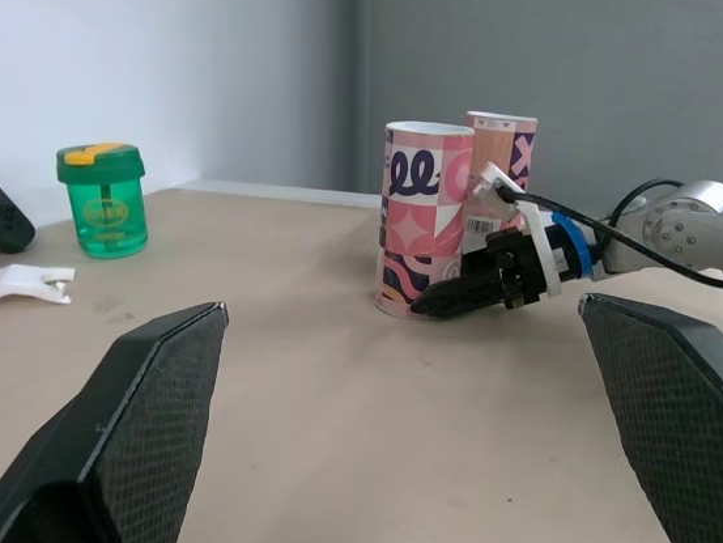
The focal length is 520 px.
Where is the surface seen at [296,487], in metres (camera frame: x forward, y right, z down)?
(0.235, -0.030, 0.099)

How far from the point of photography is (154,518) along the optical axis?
0.229 feet

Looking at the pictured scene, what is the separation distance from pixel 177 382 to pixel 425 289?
32.3cm

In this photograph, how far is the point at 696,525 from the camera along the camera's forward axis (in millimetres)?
68

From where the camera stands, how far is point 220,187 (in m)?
0.827

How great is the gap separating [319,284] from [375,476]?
0.776ft

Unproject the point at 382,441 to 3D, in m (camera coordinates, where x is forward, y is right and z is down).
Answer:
(0.265, 0.011, 0.088)

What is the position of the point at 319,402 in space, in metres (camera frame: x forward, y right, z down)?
(0.297, -0.024, 0.075)

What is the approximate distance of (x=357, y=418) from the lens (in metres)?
0.283

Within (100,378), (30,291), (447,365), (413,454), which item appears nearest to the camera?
(100,378)

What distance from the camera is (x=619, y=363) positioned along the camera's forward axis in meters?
0.089

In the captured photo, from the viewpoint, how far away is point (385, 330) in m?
0.379

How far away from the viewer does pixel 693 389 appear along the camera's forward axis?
0.223 ft

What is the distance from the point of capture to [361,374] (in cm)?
32.4

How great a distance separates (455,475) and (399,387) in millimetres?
77

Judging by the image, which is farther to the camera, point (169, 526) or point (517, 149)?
point (517, 149)

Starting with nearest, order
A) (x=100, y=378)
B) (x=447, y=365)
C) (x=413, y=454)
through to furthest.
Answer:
(x=100, y=378)
(x=413, y=454)
(x=447, y=365)

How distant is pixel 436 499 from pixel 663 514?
166 millimetres

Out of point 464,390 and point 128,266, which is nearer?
point 464,390

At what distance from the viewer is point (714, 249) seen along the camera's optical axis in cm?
33.1

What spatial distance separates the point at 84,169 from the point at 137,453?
50.7 centimetres

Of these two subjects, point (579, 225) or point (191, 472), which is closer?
point (191, 472)

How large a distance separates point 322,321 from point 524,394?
15.9 cm
